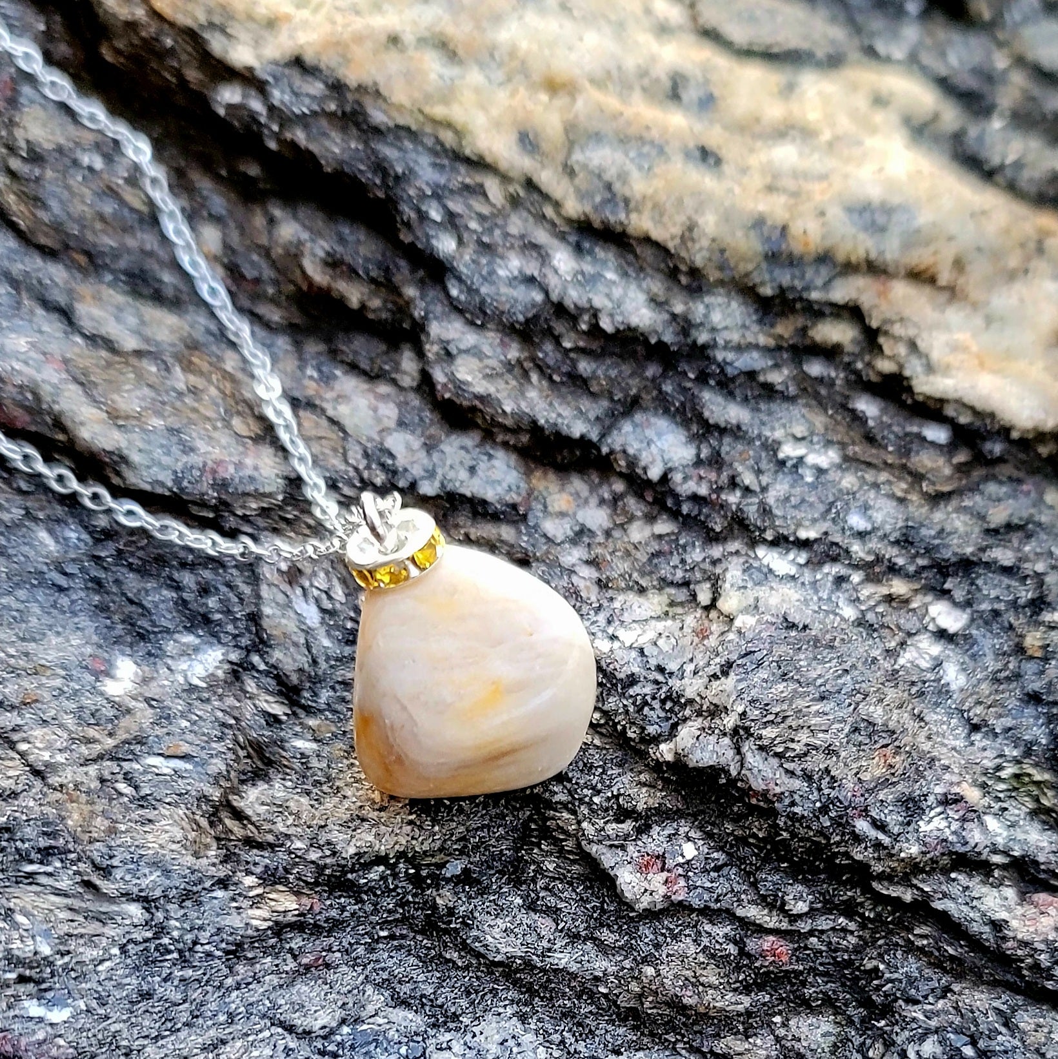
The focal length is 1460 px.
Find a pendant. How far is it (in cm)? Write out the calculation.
Position in the image: (460, 663)
Edge pixels: (369, 494), (526, 786)
Span in pixels = √((526 − 369)² + (786 − 494)²) = 332 px
True span ≈ 2.0 cm
Distance from the camera = focal length × true span / span in pixels = 1460 × 2.0 / 332 = 8.8 cm
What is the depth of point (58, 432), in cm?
9.5
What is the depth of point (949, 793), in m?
0.09
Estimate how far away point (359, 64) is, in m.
0.09
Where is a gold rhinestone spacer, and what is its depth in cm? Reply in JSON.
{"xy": [400, 553], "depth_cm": 9.0}
